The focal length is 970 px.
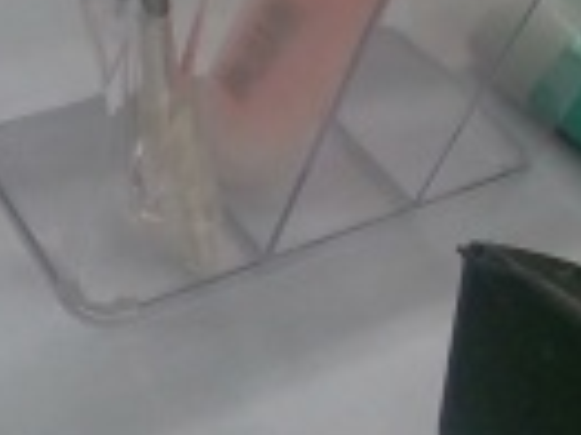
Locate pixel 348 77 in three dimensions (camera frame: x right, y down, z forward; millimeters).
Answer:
(9, -23, 174)

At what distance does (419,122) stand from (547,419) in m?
0.11

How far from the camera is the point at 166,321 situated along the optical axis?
192 millimetres

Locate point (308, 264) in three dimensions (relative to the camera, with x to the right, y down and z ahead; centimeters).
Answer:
(0.3, 1.0, 21.3)

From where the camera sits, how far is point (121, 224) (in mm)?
190

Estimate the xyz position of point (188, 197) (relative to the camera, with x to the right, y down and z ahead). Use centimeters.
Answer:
(-2.0, -0.4, 18.4)

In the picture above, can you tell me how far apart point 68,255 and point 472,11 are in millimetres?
86

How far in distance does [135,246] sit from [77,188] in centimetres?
1.6

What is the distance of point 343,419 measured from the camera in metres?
0.19

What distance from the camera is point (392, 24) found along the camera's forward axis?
0.17 metres

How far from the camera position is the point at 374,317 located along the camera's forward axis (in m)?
0.21

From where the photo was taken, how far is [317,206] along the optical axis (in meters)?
0.20

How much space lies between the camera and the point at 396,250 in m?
0.22

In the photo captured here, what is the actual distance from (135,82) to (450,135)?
76 millimetres

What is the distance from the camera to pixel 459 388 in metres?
0.11

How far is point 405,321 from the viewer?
8.26 inches
